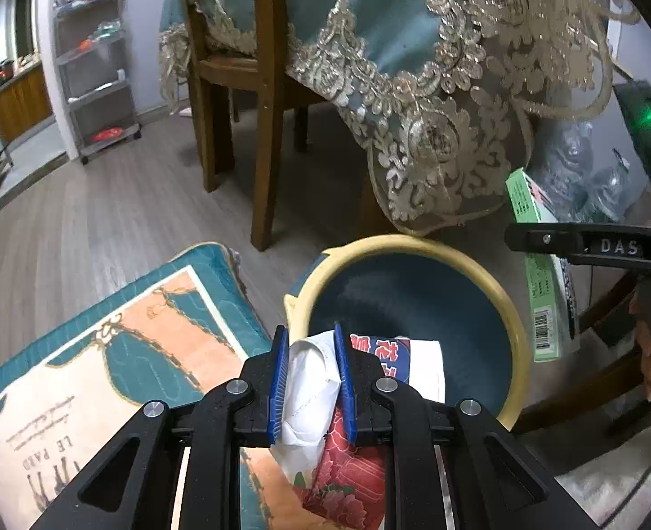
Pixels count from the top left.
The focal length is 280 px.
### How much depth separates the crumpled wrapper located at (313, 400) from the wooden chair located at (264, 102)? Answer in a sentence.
In this image, the wooden chair located at (264, 102) is behind the crumpled wrapper located at (313, 400) by roughly 29.7 cm.

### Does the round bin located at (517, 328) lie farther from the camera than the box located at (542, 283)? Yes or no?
yes

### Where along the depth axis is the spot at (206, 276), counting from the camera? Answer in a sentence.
Relative to the camera, the spot at (206, 276) sits at a depth of 29.4 cm.

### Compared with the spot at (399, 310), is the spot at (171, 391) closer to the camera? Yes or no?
yes

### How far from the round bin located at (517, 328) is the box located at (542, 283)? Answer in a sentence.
Measured point to point, the box located at (542, 283) and the round bin located at (517, 328) are 16.1 cm apart.

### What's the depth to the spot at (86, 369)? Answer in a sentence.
The spot at (86, 369) appears at a camera distance of 20.2 cm.

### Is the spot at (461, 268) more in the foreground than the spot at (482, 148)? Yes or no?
no

